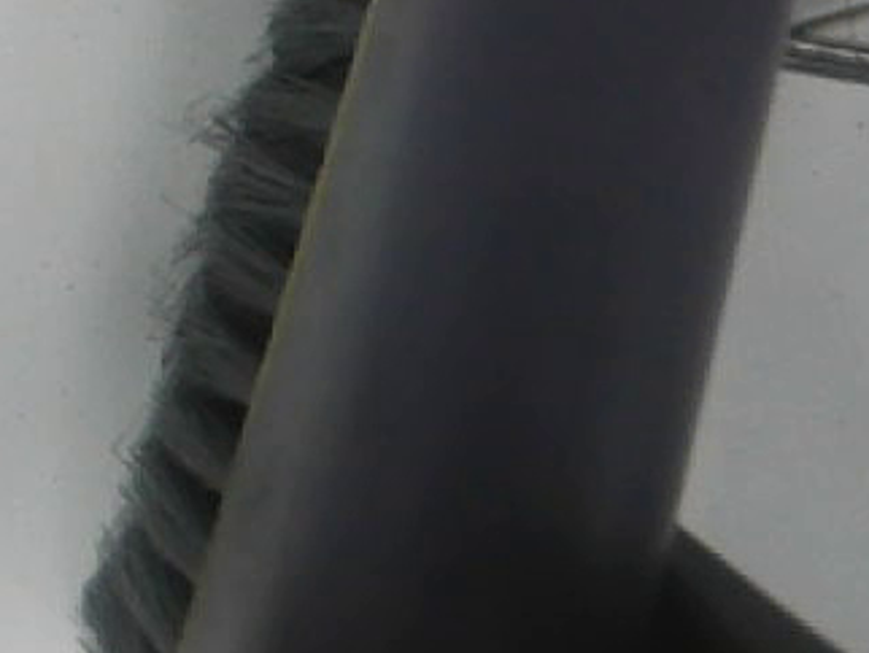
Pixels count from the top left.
How far must you still advance to be level with the black bristles near 222,325 (millimeters)?
=> around 78 millimetres
Gripper pointing at the black bristles near 222,325 with under 20 millimetres of offset from its axis? Reply YES or NO.
=> YES
how far left or right do the fingers have to go to be in line with the handle near 522,325
Answer in millimeters.
=> 19 millimetres right
